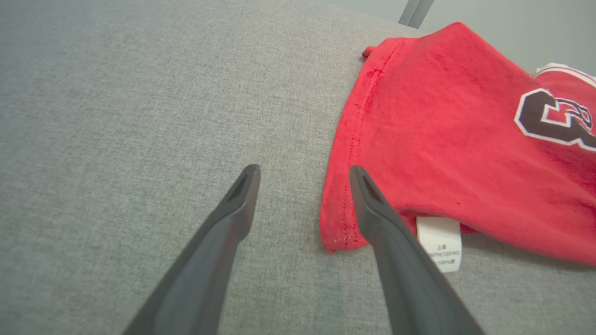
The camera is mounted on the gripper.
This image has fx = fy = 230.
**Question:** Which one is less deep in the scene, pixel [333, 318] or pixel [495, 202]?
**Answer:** pixel [333, 318]

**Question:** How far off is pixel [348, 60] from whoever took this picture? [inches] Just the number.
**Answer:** 8.8

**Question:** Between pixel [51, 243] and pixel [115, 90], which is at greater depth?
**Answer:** pixel [115, 90]

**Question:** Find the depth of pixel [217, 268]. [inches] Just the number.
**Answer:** 2.6

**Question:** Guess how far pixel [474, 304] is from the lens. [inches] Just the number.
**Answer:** 4.8

